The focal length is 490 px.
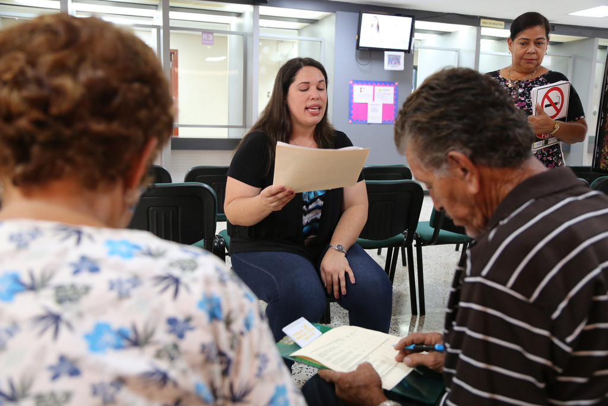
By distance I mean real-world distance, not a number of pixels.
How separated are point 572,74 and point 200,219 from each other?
889 cm

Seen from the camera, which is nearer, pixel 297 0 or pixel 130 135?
pixel 130 135

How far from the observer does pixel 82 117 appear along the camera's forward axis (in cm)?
52

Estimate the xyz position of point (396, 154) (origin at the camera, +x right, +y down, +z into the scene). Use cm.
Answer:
(144, -76, 759)

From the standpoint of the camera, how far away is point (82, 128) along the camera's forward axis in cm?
52

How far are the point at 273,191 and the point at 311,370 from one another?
0.95m

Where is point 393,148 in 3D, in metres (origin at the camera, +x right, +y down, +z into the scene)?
(1.37, -0.83, 7.45)

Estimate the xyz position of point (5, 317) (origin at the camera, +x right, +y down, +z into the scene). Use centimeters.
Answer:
(-30, 11, 49)

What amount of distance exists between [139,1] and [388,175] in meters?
4.72

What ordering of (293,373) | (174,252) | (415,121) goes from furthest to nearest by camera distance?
(293,373)
(415,121)
(174,252)

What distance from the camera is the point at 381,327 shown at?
1921 millimetres

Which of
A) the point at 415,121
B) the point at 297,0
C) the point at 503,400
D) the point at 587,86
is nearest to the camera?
the point at 503,400

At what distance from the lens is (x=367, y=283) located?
6.27 feet

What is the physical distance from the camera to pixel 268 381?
0.59 meters

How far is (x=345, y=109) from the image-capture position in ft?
23.4

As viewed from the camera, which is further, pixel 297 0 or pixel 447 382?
pixel 297 0

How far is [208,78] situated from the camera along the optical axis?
6.59 meters

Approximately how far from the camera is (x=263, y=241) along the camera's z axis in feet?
6.57

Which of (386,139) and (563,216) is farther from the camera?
(386,139)

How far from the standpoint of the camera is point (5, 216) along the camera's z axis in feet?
1.79

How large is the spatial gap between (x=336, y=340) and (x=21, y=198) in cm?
91

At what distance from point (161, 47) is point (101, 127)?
6236mm

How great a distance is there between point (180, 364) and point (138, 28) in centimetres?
634
